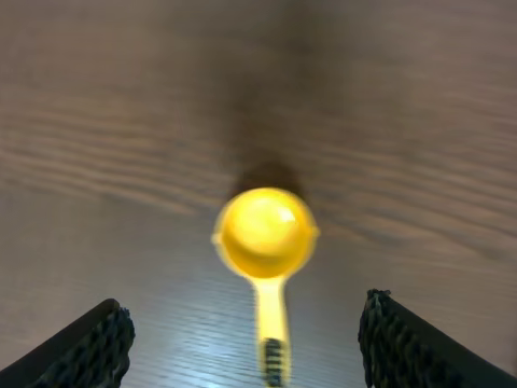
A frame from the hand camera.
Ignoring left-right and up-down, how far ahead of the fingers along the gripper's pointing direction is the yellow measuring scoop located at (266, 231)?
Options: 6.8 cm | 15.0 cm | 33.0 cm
15.0 cm
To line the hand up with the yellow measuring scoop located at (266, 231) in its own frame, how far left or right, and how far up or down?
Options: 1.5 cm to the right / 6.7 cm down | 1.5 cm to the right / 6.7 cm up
1.5 cm to the right / 6.7 cm down
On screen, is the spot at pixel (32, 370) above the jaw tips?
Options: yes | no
no
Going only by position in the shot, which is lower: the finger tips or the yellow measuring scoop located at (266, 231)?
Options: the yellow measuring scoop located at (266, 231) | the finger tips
the finger tips
